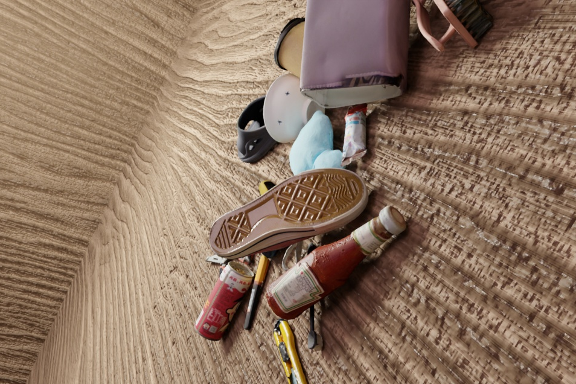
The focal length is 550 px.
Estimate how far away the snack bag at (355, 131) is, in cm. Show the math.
Edge pixels: (355, 105), (354, 160)
True size across the line of sight: about 7.9 cm
Size in the image = sqrt((355 - 354)^2 + (160 - 105)^2) = 55 px
Depth = focal length * true size / size in the image = 550 * 7.9 / 55 = 79.0 cm
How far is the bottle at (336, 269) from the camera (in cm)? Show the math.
Edge pixels: (271, 309), (400, 213)
True size across the line of sight: about 19.9 cm
Size in the image = sqrt((400 - 271)^2 + (309 - 213)^2) = 161 px
Depth = focal length * true size / size in the image = 550 * 19.9 / 161 = 68.0 cm
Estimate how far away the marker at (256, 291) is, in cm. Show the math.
Edge pixels: (265, 256), (246, 330)
True size across the line of sight: about 12.5 cm
Size in the image = sqrt((265 - 246)^2 + (330 - 256)^2) = 76 px
Depth = focal length * true size / size in the image = 550 * 12.5 / 76 = 90.5 cm
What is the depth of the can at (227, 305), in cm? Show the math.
Edge pixels: (243, 263), (205, 338)
True size across the line of sight: about 14.5 cm
Size in the image = sqrt((243 - 205)^2 + (338 - 263)^2) = 84 px
Depth = focal length * true size / size in the image = 550 * 14.5 / 84 = 94.9 cm
